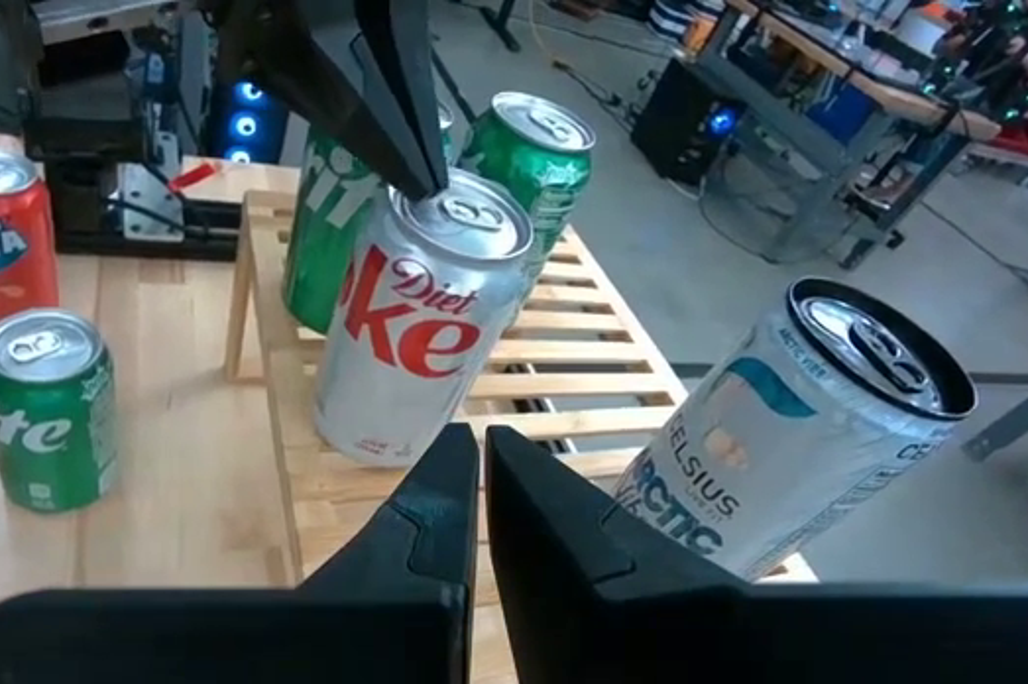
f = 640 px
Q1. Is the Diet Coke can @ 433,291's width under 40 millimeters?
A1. no

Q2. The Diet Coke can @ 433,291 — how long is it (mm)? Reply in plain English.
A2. 127 millimeters, roughly.

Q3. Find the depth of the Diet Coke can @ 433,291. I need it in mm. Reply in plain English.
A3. I'd say 213 millimeters.

